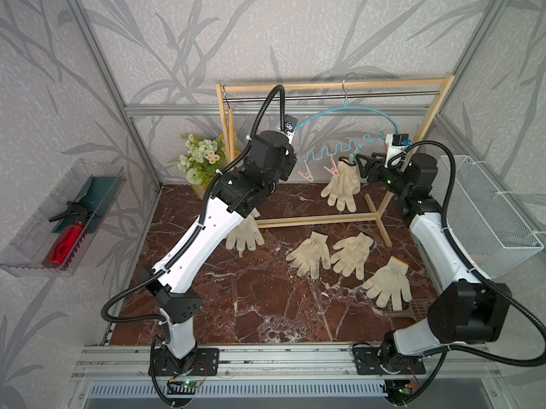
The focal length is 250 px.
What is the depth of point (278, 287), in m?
0.902
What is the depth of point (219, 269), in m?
0.944
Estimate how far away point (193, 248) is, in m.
0.443
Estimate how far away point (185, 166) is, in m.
0.923
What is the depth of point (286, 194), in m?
1.185
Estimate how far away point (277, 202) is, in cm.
116.4
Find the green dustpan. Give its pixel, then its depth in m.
(97, 195), 0.782 m
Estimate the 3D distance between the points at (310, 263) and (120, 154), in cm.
84.6
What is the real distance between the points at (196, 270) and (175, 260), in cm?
5.1
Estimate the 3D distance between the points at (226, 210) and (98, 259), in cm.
66.8
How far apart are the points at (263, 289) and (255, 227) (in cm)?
24.8
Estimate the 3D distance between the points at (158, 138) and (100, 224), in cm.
52.0
